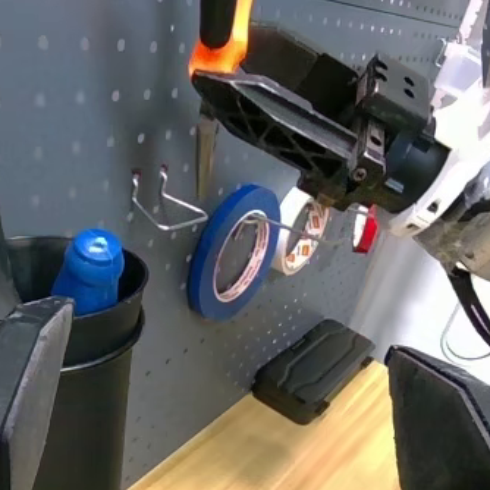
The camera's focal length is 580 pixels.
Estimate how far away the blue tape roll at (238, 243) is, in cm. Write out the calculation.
Actual size ≈ 11.4 cm
Opposite edges: (206, 319), (263, 187)
Size in pixels = √((263 - 206)² + (319 - 187)²) = 144 px
Depth = focal length × actual size / size in pixels = 580 × 11.4 / 144 = 45.9 cm
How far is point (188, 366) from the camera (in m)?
0.497
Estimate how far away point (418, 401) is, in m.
0.115
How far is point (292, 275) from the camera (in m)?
0.622
